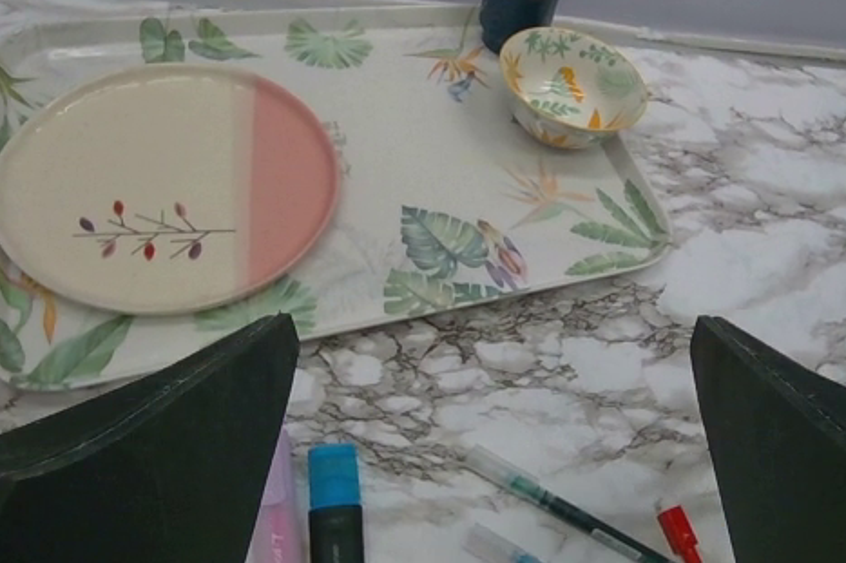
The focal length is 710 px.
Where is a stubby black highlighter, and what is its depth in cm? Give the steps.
Pixel: (334, 491)
Edges: (311, 556), (362, 554)
Apparent size = √((362 - 311)² + (556 - 554)²) = 51 px
Real size ≈ 2.5 cm
Distance from the camera = focal length · real size / apparent size = 710 · 2.5 / 51 = 34.8 cm
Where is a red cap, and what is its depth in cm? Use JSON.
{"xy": [672, 518], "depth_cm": 41.3}
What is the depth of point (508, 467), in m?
0.415
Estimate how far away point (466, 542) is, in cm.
38.8
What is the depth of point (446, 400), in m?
0.434
